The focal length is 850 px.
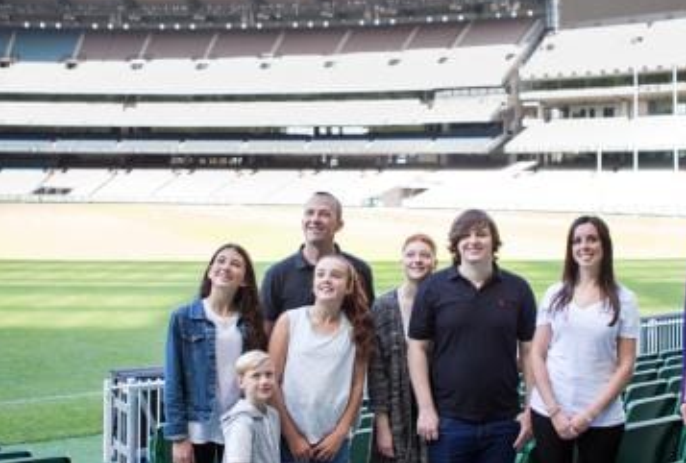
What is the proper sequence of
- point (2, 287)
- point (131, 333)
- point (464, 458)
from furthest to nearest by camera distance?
point (2, 287) → point (131, 333) → point (464, 458)

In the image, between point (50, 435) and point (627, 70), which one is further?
point (627, 70)

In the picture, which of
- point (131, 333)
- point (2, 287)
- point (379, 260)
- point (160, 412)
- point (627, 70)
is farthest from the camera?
point (627, 70)

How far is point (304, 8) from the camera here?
77.7 meters

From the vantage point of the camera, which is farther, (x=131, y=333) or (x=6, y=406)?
(x=131, y=333)

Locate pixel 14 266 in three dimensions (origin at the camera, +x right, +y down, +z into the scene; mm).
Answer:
(-9693, 969, 25612)

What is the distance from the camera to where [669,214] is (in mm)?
46952

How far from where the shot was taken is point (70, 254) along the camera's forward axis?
28408mm

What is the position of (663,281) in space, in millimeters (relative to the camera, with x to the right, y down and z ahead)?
(8164, 1246, 21591)

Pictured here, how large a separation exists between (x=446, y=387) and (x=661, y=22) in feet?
212

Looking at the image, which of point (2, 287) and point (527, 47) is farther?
point (527, 47)

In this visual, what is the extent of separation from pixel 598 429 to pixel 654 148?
5613 cm

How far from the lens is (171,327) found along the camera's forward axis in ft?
15.7

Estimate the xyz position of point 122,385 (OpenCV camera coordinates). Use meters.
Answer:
(-1.99, 1.37, 7.93)

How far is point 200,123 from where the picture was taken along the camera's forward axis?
74.2m

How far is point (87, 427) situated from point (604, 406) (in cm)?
781

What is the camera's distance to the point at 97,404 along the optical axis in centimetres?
1153

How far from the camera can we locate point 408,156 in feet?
229

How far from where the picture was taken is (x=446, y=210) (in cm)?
5612

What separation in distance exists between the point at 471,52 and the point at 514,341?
6974 cm

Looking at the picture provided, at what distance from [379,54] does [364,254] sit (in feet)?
161

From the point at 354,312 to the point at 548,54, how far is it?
6601 centimetres

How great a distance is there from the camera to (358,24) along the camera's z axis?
77492mm
